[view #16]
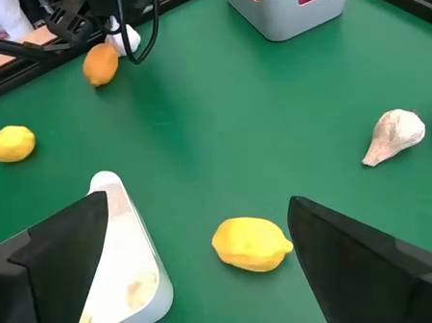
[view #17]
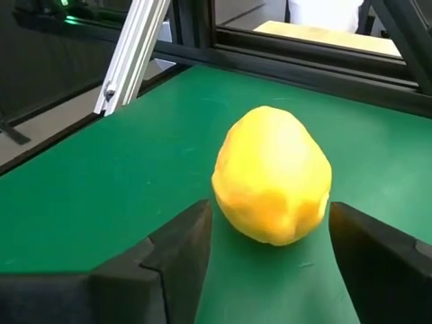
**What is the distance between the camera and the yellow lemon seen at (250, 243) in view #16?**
271 millimetres.

